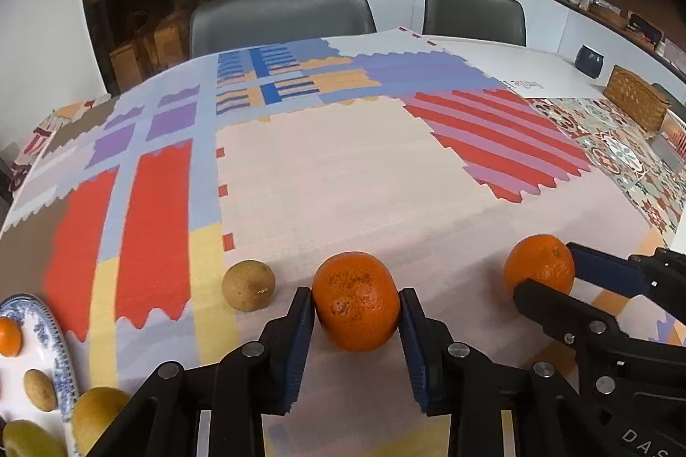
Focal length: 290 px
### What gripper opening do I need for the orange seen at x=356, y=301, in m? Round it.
0.03 m.

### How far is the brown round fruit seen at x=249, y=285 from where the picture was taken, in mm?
127 mm.

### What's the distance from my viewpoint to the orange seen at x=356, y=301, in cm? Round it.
10 cm.

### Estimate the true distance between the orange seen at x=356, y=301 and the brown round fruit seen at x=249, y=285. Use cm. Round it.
6 cm.

